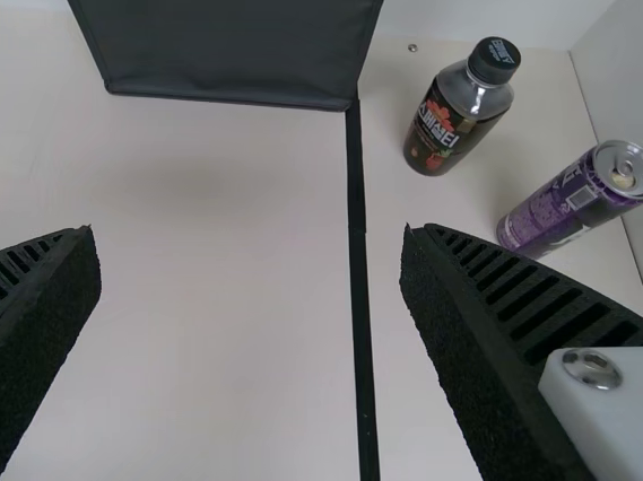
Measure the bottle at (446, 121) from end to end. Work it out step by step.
Real size ≈ 16.2 cm
Edge pixels: (409, 163), (514, 46)
Size in pixels = √((514 − 409)² + (163 − 46)²) = 157 px
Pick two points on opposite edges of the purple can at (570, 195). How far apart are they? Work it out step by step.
Real size ≈ 5.4 cm
Edge pixels: (559, 174), (588, 229)
Size in pixels = √((588 − 559)² + (229 − 174)²) = 62 px
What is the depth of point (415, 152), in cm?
49.3
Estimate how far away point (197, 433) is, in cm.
38.2
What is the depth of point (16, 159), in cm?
48.2
